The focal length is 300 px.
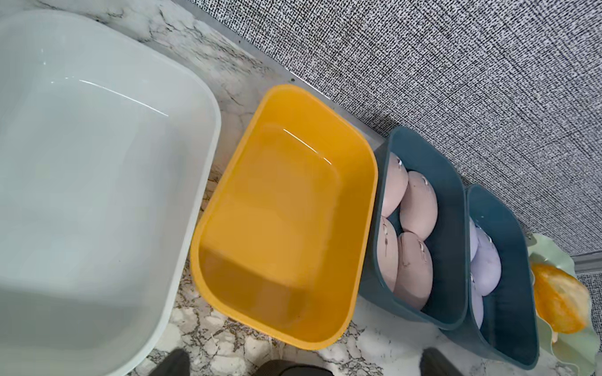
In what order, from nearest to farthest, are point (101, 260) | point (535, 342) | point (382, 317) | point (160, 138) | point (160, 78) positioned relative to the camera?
point (101, 260) < point (160, 78) < point (160, 138) < point (382, 317) < point (535, 342)

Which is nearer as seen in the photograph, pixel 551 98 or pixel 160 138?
pixel 160 138

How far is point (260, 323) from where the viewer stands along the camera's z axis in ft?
0.747

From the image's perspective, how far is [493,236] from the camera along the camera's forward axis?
52.2 centimetres

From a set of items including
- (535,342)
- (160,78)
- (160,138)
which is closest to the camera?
(160,78)

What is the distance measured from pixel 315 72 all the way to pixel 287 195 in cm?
20.6

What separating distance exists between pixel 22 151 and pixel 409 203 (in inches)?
17.09

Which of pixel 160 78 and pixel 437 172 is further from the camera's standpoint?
pixel 437 172

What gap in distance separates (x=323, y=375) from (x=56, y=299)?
0.233 meters

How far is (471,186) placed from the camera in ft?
1.519

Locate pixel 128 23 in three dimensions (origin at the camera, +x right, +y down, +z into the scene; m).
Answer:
(-0.188, -0.167, 0.325)

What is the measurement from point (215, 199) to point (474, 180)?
1.740 ft

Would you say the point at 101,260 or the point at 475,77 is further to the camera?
the point at 475,77

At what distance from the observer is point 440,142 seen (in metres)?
0.521

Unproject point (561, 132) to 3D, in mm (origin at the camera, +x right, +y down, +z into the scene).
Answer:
(402, -80, 462)

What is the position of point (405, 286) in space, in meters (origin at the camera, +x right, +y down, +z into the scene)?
(0.133, 0.118, 0.375)

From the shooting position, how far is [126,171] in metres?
0.272

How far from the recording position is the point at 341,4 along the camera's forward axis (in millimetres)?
379

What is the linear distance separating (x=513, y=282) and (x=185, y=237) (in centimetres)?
50.4

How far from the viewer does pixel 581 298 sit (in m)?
0.486

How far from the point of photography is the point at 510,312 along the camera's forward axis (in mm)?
453

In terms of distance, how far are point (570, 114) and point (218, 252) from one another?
0.519 meters

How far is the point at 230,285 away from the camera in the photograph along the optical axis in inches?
11.25
